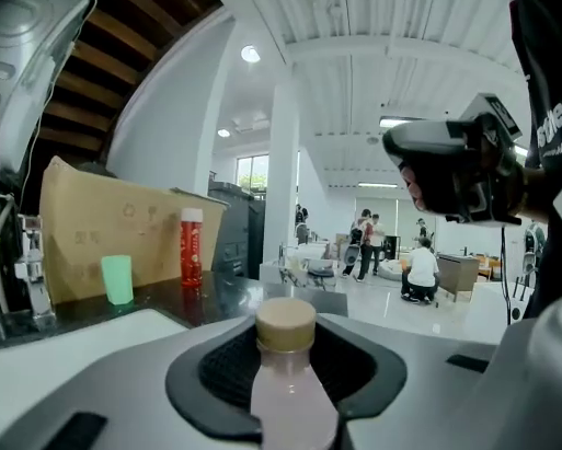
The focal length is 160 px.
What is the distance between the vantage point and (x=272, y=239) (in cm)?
154.8

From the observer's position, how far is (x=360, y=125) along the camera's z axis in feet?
8.418

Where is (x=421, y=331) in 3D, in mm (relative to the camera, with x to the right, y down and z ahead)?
(1746, 1275, 1437)

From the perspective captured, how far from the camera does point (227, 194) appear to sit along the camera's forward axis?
3.806ft

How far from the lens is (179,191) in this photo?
428 millimetres

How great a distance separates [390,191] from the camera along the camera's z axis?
4838 mm

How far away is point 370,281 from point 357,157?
3136 mm

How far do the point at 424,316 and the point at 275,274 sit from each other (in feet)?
8.126

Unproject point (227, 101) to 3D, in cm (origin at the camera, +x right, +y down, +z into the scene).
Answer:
(-108.0, -256.0, 290.4)

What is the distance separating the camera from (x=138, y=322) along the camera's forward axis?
0.679 feet

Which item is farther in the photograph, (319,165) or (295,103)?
(319,165)

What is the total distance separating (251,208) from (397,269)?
13.458ft

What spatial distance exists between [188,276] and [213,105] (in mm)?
946

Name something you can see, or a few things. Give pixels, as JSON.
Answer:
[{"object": "bottle", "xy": [288, 420]}]

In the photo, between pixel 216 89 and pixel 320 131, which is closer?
pixel 216 89

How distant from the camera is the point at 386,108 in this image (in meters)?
2.009

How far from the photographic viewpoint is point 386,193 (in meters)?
4.892

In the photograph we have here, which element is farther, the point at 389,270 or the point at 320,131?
the point at 389,270
